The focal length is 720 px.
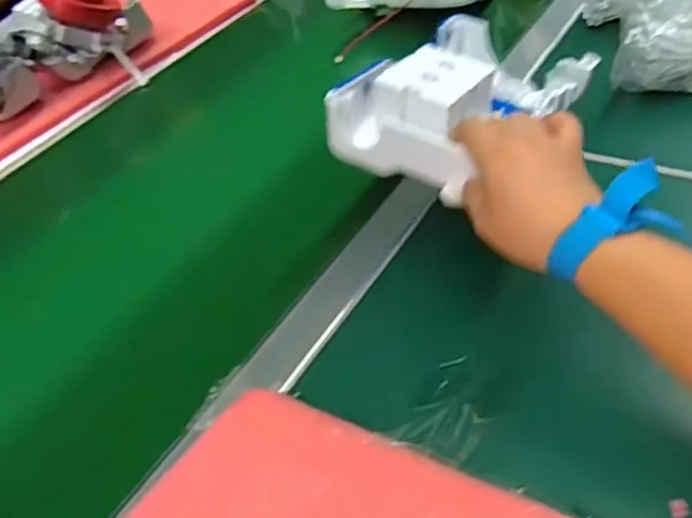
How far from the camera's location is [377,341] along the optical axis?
533 mm

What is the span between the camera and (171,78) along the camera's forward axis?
99.0cm

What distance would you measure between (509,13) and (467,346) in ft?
1.796

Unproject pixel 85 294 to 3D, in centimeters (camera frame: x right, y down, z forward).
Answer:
(-29.5, 3.7, 90.3)

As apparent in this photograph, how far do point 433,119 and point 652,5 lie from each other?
29.6 cm

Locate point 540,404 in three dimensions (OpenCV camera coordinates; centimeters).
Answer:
(14.0, 10.2, 50.7)

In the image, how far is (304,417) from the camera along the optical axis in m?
0.438

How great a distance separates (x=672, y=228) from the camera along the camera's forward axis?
0.359 meters

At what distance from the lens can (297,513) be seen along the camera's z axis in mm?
402

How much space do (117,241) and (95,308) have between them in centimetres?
8.7

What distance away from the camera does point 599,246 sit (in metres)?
0.362

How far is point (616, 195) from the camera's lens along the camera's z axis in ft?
1.214

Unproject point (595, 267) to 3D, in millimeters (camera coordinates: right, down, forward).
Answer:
(130, 4, 360)

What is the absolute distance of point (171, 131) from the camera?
1014 millimetres

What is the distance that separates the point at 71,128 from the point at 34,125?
3.7 centimetres

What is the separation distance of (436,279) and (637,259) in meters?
0.204

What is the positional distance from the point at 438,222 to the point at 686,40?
0.283 meters

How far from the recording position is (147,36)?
918 mm
